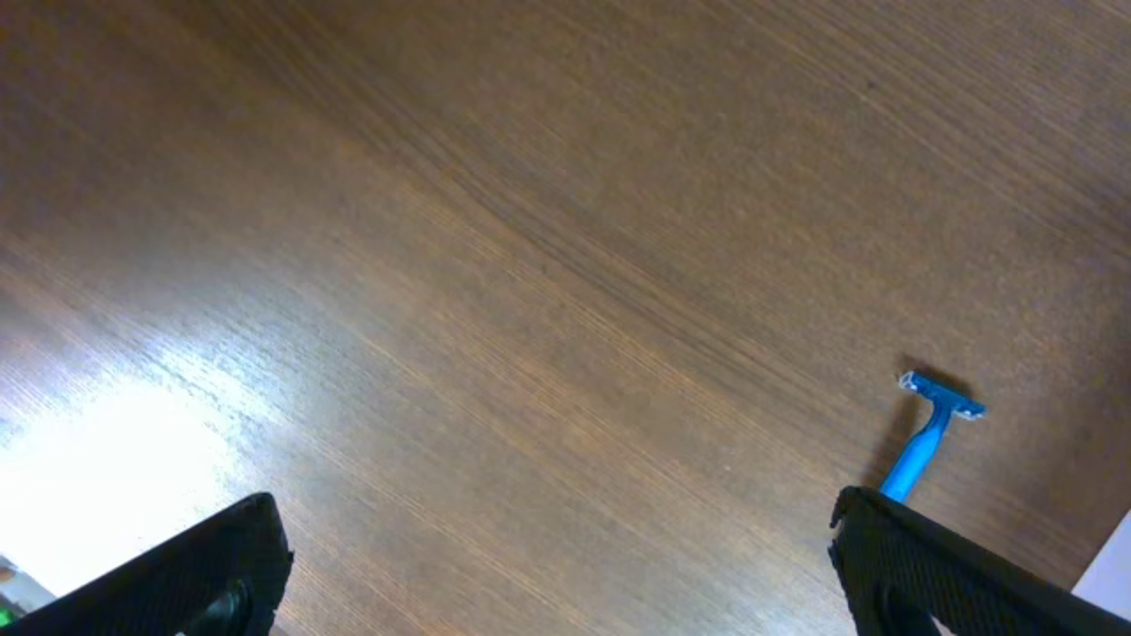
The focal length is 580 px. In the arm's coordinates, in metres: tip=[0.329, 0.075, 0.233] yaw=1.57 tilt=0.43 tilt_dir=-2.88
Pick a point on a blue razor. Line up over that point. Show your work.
Blue razor: pixel (951, 403)
Where the gripper would land: (614, 361)
Gap right in the picture ~ 0.183 m
Gap up in the picture ~ -0.019 m
Picture right, in the arm's axes = (cos(yaw), sin(yaw)) = (cos(1.57), sin(1.57)) = (0.001, 1.000)
Picture up, in the arm's axes = (-sin(yaw), cos(yaw)) = (-1.000, 0.001)
Move = gap right * picture right + gap up * picture up = 0.183 * (0.001, 1.000) + (-0.019) * (-1.000, 0.001) = (0.019, 0.183) m
New position = tip + move = (0.329, 0.075) + (0.019, 0.183) = (0.348, 0.258) m
Length of the move = sqrt(0.019**2 + 0.183**2) = 0.184 m
Lined up before the move (within 0.02 m)? 0.184 >= 0.02, so no
